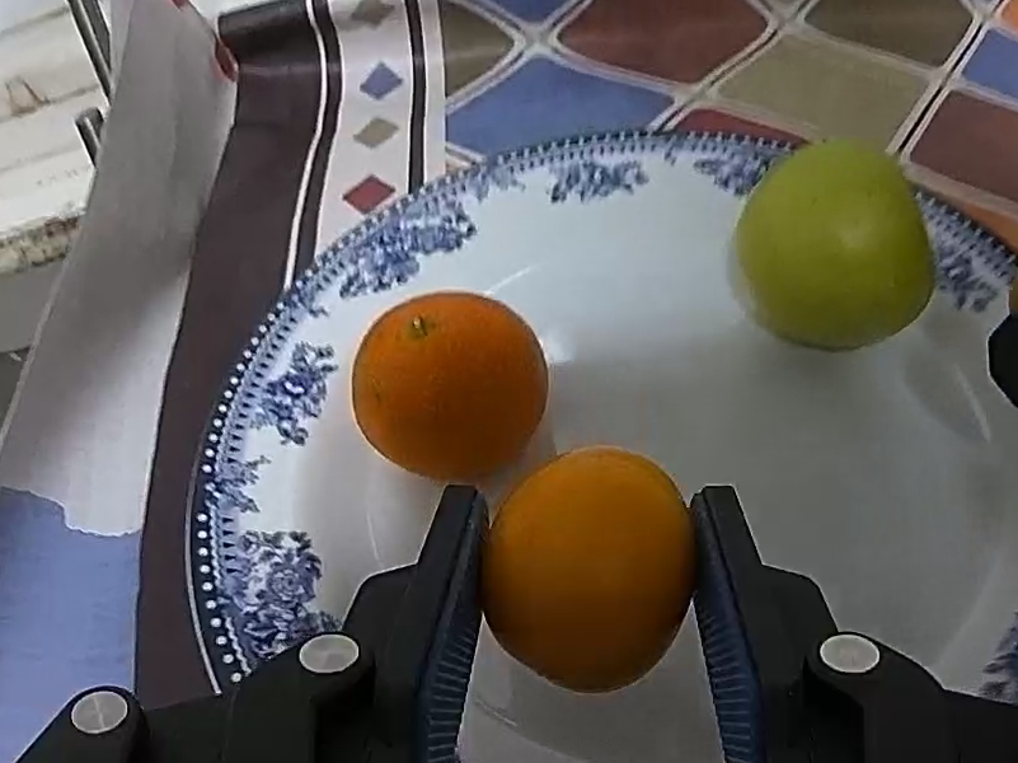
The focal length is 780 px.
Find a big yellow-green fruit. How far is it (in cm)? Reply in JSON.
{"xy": [833, 240], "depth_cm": 16.5}
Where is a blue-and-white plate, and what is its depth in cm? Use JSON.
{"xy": [960, 527], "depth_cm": 15.1}
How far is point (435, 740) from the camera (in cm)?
7.3
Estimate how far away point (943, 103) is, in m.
0.278
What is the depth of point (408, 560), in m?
0.154
